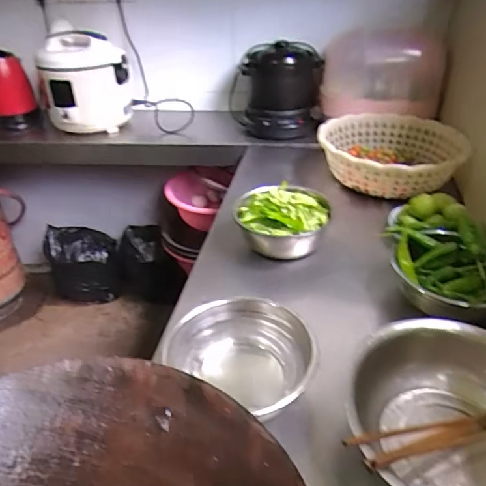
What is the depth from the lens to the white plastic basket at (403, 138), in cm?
108.6
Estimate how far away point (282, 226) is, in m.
0.816
